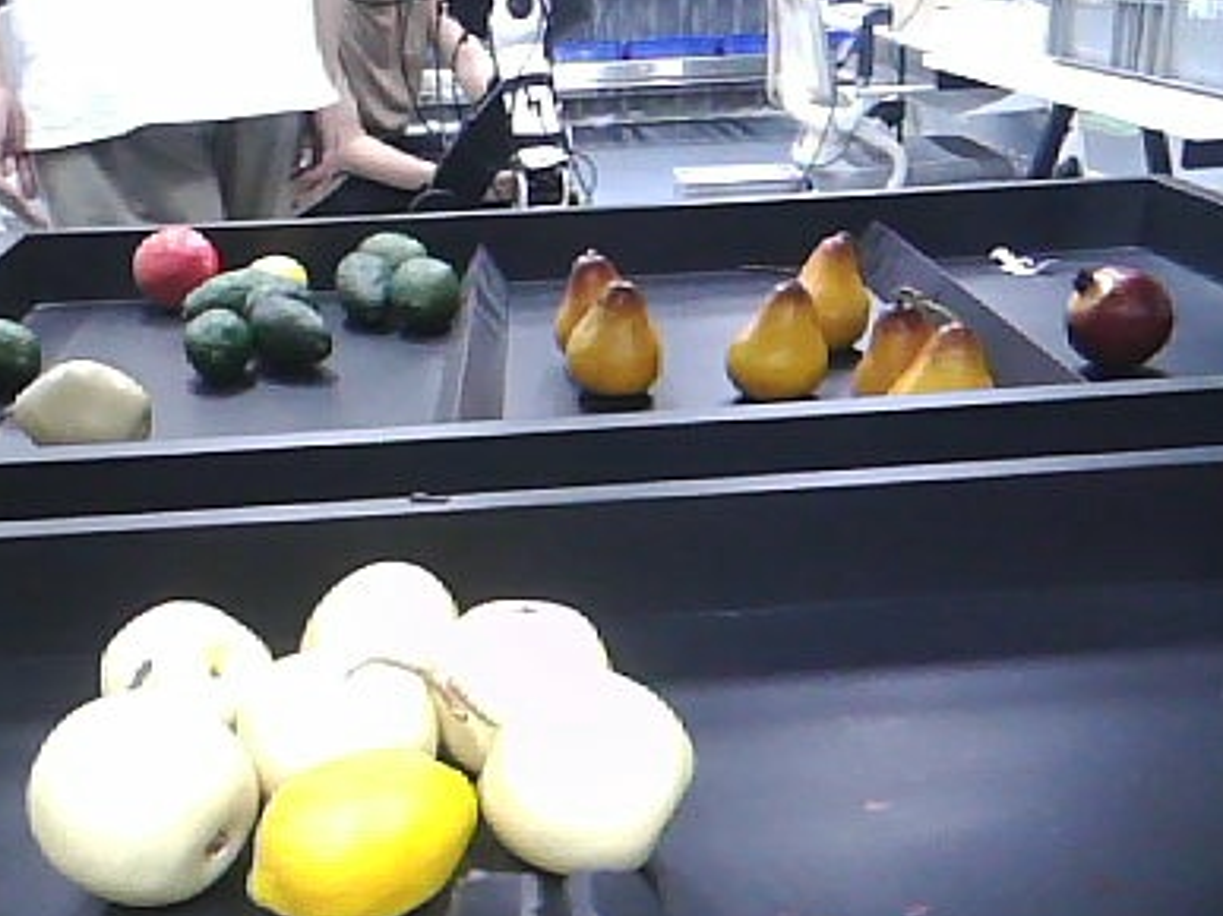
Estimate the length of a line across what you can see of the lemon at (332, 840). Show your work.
Real size ≈ 8.1 cm
Endpoints: (254, 840), (469, 840)
Apparent size = 469 - 254 = 215 px
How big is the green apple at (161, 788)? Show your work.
Real size ≈ 8.3 cm
Endpoints: (41, 848), (242, 748)
Apparent size = √((242 - 41)² + (848 - 748)²) = 225 px
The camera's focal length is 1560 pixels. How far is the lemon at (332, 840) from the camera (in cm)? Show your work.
Distance = focal length × real size / apparent size = 1560 × 8.1 / 215 = 58.8 cm
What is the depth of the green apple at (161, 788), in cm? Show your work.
Distance = focal length × real size / apparent size = 1560 × 8.3 / 225 = 57.5 cm
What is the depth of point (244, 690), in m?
0.669
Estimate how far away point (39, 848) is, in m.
0.666
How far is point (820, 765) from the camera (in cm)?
70.4
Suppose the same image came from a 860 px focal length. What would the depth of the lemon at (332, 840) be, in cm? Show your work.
Distance = focal length × real size / apparent size = 860 × 8.1 / 215 = 32.4 cm
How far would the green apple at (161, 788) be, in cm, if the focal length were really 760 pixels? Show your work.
Distance = focal length × real size / apparent size = 760 × 8.3 / 225 = 28.0 cm
